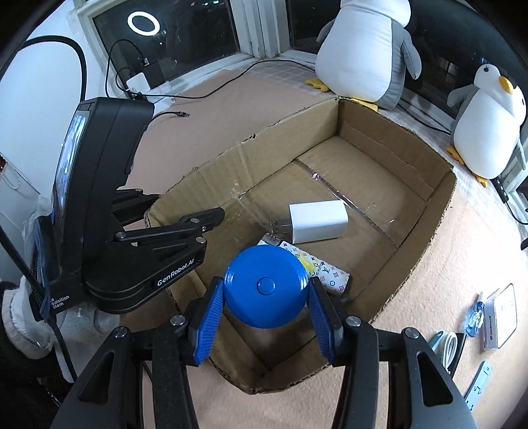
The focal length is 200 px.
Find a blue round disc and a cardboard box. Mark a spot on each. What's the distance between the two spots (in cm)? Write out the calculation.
Blue round disc: pixel (264, 282), depth ~ 11.1 cm
Cardboard box: pixel (395, 185), depth ~ 20.0 cm
Difference in the image plane ~ 17.3 cm
Depth difference = 20.0 - 11.1 = 8.9 cm
Total distance = sqrt(difference in the image plane**2 + depth difference**2) = sqrt(17.3**2 + 8.9**2) = 19.5 cm
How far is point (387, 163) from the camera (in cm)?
20.7
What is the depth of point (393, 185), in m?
0.20
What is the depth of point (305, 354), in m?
0.12
